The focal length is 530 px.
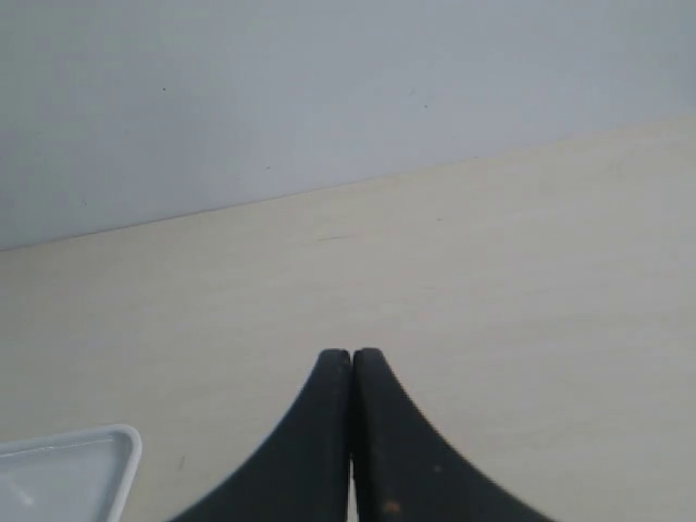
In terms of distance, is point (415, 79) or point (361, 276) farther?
point (415, 79)

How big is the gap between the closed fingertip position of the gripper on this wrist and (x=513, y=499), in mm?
58

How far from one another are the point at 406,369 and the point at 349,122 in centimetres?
35.5

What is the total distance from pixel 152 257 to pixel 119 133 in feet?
0.523

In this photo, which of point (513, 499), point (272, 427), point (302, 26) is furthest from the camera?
point (302, 26)

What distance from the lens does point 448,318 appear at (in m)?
0.428

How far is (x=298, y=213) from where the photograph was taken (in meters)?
0.637

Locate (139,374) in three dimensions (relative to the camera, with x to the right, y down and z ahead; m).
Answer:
(-0.170, 0.112, 0.444)

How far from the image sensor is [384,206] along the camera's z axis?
0.612 meters

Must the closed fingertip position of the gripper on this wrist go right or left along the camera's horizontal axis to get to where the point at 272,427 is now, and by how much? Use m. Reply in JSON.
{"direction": "left", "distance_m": 0.052}

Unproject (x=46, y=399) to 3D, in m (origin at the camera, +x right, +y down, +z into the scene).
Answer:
(-0.243, 0.131, 0.437)

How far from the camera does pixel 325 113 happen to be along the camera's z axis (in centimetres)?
64.4

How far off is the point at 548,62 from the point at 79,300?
0.579 m

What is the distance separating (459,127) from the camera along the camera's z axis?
659mm

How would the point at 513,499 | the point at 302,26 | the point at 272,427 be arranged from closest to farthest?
the point at 513,499
the point at 272,427
the point at 302,26

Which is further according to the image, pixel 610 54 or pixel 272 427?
pixel 610 54

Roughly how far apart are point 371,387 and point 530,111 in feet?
2.040

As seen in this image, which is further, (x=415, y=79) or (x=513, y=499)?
(x=415, y=79)

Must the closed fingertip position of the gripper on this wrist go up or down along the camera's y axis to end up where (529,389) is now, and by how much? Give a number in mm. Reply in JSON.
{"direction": "down", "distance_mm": 66}

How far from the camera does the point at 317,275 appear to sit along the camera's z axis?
51.7 cm

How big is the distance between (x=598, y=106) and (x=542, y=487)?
1.647 feet

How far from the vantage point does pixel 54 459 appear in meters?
0.376

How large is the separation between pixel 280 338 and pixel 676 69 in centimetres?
55.4

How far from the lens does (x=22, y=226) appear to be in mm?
713

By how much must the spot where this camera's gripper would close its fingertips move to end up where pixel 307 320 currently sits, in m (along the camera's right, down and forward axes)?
(-0.036, 0.037, 0.342)

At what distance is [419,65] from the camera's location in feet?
2.024

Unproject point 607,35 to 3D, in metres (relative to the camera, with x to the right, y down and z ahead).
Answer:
(0.293, -0.228, 0.608)
